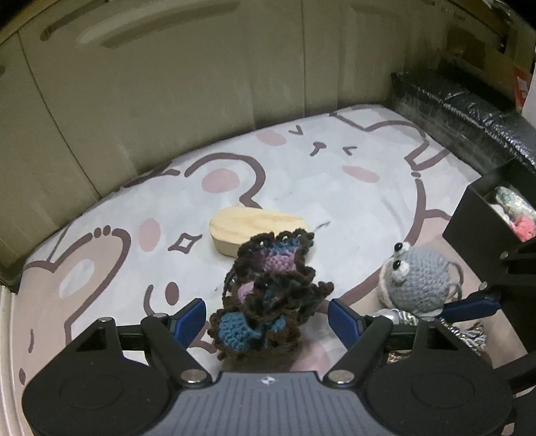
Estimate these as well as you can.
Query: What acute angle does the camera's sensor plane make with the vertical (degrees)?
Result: 48
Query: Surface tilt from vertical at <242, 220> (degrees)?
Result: 89
